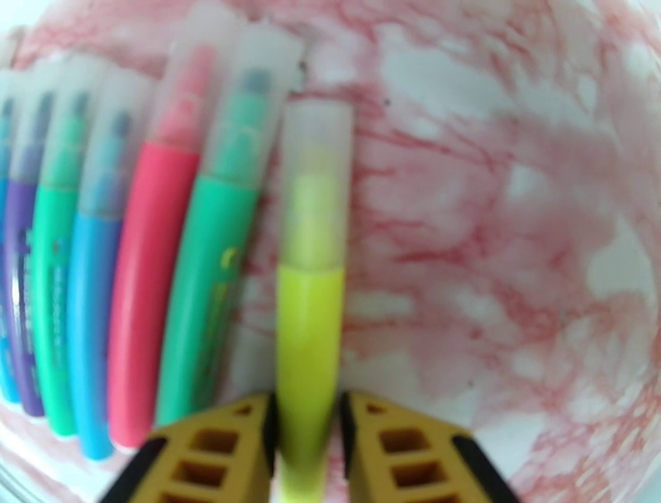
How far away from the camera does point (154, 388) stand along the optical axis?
0.083m

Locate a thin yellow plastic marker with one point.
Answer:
(310,331)

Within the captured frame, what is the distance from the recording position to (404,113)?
0.258 ft

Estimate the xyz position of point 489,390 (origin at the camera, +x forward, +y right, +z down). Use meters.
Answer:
(0.092, 0.058, 0.050)

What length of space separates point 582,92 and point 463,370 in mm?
97

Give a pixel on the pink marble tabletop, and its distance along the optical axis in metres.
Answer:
(496, 249), 0.084 metres

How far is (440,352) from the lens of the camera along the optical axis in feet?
0.293

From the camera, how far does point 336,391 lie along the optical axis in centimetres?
9.2

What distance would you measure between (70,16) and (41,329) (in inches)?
4.02

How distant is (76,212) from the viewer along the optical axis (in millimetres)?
74

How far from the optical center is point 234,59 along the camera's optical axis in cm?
7.6

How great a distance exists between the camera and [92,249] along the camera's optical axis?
0.073 meters

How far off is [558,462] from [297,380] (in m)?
0.145

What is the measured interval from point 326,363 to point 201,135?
6.1 centimetres

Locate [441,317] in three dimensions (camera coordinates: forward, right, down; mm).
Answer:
(87, 35, 21)

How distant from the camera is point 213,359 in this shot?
8.3 centimetres
